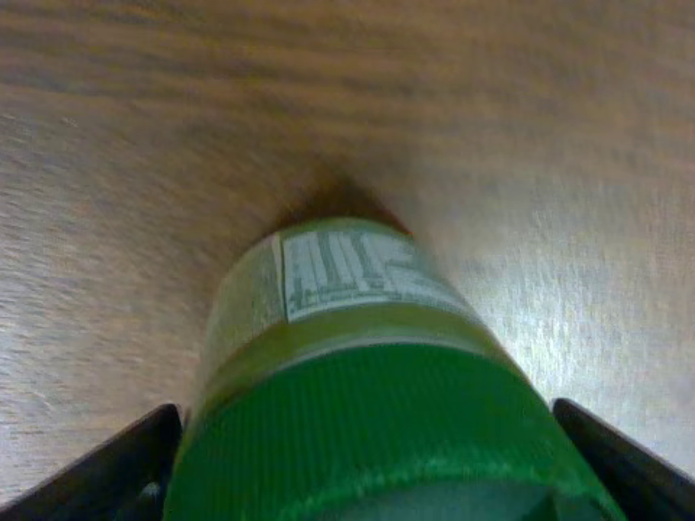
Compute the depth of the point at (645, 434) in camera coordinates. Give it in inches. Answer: About 7.0 in
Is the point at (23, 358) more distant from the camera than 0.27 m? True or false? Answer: False
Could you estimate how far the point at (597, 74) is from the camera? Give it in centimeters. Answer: About 12.0 cm
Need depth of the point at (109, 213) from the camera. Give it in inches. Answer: About 4.6 in
